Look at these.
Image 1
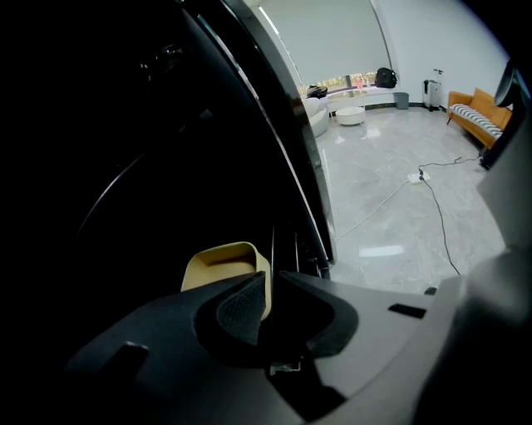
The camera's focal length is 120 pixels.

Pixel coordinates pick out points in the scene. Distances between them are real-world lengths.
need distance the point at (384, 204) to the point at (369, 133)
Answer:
1164 mm
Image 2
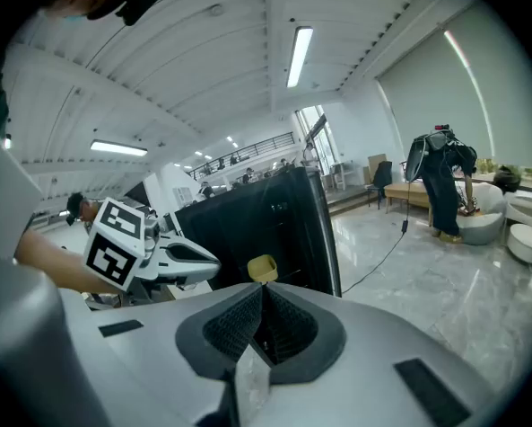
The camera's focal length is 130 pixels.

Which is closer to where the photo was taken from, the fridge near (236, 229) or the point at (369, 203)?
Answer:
the fridge near (236, 229)
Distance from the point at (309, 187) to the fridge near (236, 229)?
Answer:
283 mm
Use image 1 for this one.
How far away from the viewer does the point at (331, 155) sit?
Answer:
1313 mm
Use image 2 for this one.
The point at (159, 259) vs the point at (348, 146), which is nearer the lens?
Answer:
the point at (159, 259)
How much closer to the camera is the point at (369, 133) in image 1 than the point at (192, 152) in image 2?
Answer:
2070 mm
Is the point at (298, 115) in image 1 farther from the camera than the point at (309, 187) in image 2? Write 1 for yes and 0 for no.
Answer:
0
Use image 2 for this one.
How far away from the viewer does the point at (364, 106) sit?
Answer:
2210 mm
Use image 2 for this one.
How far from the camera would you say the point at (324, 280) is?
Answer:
434 mm
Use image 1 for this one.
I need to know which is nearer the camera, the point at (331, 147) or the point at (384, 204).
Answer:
the point at (384, 204)
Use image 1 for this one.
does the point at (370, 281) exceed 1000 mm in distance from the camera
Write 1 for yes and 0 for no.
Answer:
0
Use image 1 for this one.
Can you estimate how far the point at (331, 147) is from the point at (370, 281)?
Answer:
1510 mm
